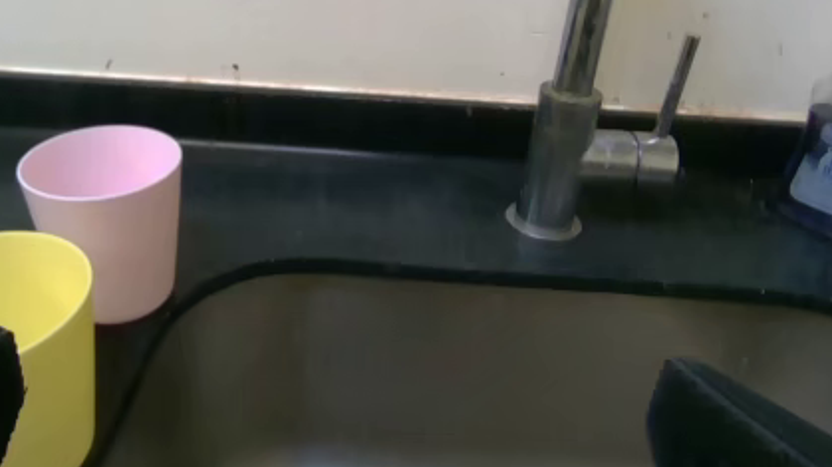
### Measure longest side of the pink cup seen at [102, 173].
approximately 9.9 cm

